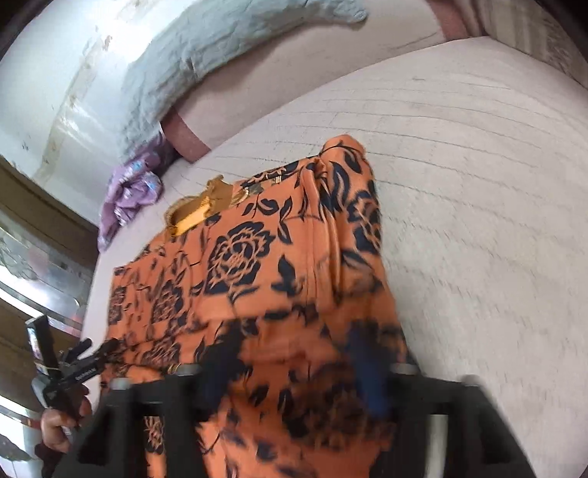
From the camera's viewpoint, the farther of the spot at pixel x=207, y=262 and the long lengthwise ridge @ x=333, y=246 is the spot at pixel x=207, y=262.
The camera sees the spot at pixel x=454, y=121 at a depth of 17.7 centimeters.
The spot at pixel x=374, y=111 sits 24.7 centimeters from the camera.
